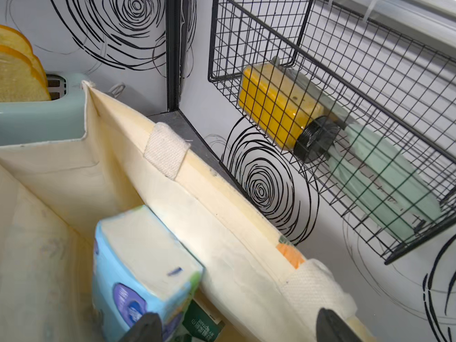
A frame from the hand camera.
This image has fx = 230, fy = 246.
[request] Quick one: fingertip distance to the light blue pack (inches)? Reply in plain English.
[reply] The light blue pack sits 3.6 in from the gripper's fingertips.
